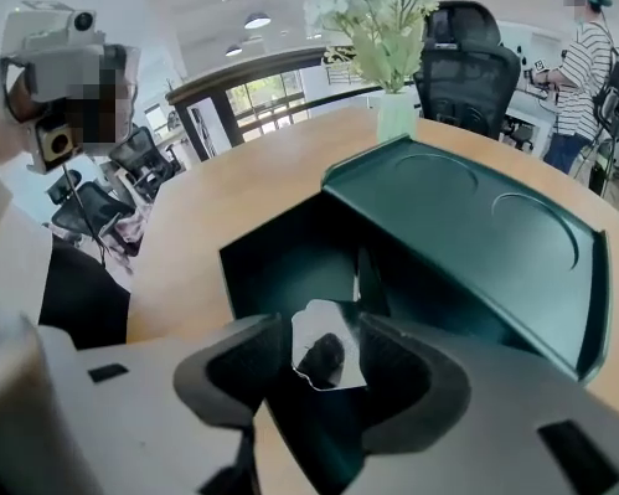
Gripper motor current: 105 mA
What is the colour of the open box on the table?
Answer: Dark green
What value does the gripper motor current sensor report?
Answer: 105 mA
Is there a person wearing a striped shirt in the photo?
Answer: Yes, there is
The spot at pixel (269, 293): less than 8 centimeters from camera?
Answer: no
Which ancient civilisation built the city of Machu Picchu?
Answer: The Inca civilisation
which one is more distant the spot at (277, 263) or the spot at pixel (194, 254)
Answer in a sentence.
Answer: Between the spot at (277, 263) and the spot at pixel (194, 254), the more distant from the lens is the spot at pixel (194, 254).
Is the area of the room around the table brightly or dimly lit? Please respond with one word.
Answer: Brightly
